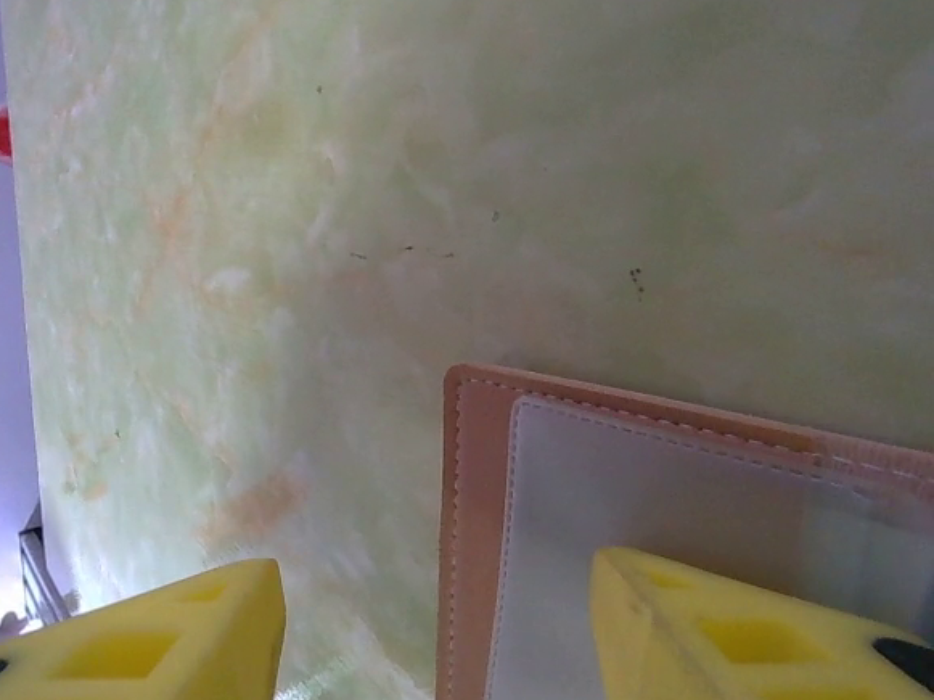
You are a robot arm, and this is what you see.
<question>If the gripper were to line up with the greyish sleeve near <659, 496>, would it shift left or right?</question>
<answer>right</answer>
